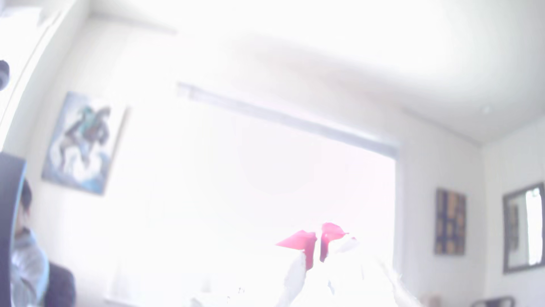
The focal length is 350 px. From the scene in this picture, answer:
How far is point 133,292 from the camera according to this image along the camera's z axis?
1.385 metres

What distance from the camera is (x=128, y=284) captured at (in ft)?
4.562

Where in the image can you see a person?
(23, 251)

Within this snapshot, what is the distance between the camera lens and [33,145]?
1.391m
